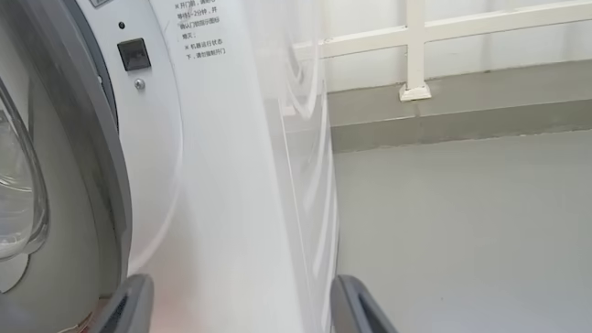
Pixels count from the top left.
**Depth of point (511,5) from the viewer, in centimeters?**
about 133.8 cm

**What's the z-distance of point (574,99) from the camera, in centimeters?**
about 118.0 cm

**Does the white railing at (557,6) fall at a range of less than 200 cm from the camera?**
yep

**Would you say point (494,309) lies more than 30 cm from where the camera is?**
yep

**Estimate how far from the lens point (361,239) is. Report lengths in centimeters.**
about 93.0 cm

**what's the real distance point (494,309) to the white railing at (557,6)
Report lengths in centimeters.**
about 90.9 cm

